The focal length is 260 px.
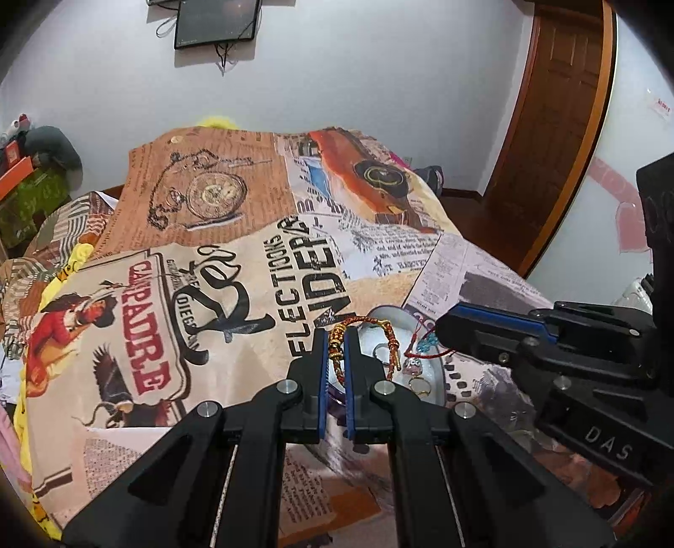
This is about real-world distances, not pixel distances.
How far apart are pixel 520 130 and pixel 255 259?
210.8 centimetres

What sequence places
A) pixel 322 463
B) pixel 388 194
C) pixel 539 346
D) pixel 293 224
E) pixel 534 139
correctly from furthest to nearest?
pixel 534 139 > pixel 388 194 > pixel 293 224 > pixel 322 463 > pixel 539 346

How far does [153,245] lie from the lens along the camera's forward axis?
35.5 cm

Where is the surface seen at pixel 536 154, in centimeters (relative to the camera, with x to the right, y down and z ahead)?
(141.9, -83.2, 129.1)

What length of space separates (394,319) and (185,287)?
0.208 m

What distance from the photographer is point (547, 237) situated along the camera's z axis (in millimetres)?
889

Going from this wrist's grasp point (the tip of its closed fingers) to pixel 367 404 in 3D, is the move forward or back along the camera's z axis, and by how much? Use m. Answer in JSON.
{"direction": "back", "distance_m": 0.058}

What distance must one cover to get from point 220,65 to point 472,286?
4.518 feet

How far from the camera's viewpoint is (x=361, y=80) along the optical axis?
1128 mm

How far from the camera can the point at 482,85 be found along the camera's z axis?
1.253 metres

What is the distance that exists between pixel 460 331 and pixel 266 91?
54.75 inches

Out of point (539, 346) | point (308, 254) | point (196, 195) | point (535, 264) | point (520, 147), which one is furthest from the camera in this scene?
point (520, 147)

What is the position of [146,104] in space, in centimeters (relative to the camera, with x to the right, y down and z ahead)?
(-96.6, -84.4, 82.4)

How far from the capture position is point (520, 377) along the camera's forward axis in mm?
66

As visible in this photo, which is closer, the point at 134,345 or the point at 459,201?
the point at 134,345

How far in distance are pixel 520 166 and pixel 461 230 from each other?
74.0 cm

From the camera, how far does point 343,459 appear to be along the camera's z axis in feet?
0.441

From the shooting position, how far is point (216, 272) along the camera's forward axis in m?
0.275

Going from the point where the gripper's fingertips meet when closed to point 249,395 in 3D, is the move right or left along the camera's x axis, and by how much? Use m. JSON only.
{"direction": "left", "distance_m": 0.063}

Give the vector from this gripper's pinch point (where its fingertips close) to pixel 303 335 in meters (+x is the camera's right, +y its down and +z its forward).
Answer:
(-0.028, 0.019, 0.082)

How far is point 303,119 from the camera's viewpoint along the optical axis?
122.1 centimetres

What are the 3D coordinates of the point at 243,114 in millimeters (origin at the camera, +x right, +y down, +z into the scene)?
(-486, -810, 1092)

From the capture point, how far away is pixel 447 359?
20.9 centimetres

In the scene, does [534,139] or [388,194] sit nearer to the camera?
[388,194]

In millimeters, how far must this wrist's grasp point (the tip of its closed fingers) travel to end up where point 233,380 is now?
98

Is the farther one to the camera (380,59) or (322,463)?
(380,59)

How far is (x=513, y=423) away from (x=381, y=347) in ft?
0.462
